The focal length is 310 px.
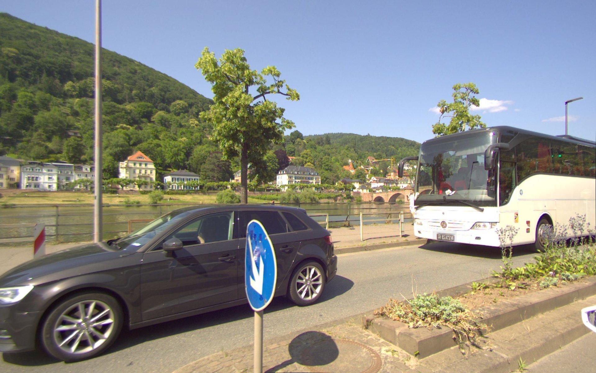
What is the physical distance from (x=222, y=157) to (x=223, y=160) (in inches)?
6.2

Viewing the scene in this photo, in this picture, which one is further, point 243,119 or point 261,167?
point 261,167

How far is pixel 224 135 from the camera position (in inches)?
383

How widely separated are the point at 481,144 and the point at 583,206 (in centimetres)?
541

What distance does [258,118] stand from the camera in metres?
9.35

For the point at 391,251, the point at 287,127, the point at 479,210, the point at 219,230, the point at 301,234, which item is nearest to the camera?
the point at 219,230

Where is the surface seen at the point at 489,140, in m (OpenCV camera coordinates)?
(5.25, -1.29, 8.48)

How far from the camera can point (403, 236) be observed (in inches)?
442

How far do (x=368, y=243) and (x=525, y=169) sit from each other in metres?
4.86

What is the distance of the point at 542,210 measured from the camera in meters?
8.80

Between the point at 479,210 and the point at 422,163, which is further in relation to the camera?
the point at 422,163

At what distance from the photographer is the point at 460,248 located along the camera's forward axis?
361 inches

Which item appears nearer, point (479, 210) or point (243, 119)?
point (479, 210)

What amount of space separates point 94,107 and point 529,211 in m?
10.9

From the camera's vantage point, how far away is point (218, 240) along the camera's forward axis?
4.19 m

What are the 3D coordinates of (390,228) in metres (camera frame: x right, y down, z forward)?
(3.97, 1.67, 13.41)

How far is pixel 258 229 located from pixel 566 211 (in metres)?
11.4

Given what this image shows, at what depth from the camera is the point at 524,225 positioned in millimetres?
8241

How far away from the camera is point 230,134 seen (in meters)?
9.87

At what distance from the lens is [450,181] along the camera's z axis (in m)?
9.87

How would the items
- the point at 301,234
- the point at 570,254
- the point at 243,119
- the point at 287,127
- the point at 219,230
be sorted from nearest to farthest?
the point at 219,230, the point at 301,234, the point at 570,254, the point at 243,119, the point at 287,127

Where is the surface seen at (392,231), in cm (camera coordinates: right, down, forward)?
(377, 166, 1249)

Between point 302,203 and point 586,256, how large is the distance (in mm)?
9098
